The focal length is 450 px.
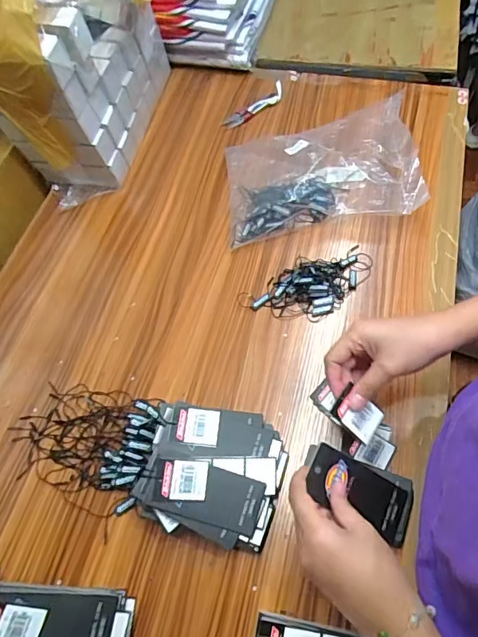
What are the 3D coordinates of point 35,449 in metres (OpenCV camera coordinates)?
(-0.223, 0.143, 0.555)

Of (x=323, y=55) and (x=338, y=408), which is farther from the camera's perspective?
(x=323, y=55)

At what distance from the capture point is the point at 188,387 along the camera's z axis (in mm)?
547

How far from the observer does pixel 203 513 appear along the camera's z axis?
17.80 inches

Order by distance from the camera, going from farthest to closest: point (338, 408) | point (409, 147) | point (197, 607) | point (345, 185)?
point (345, 185), point (409, 147), point (197, 607), point (338, 408)

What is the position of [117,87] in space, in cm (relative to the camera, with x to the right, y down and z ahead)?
(-17.1, -33.8, 65.9)

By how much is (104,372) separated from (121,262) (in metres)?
0.161

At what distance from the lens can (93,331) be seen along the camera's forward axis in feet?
2.005

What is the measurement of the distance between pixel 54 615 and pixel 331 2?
1.023 meters

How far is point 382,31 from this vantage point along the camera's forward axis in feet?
2.511

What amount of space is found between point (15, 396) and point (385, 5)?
91.4cm

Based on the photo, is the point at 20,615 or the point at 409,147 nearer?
the point at 20,615

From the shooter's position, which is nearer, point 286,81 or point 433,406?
point 433,406

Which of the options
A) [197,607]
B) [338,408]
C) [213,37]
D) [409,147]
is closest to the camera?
[338,408]

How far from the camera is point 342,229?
2.025ft

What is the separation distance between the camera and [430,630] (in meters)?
0.312

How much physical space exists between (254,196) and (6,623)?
533 mm

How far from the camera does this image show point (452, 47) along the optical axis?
0.712 m

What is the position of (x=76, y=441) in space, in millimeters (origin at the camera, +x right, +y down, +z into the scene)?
(-177, 135, 549)

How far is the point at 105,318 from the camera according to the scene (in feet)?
2.020

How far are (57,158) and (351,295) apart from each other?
1.498 feet

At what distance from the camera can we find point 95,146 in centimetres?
63.7

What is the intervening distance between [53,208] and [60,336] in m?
0.213
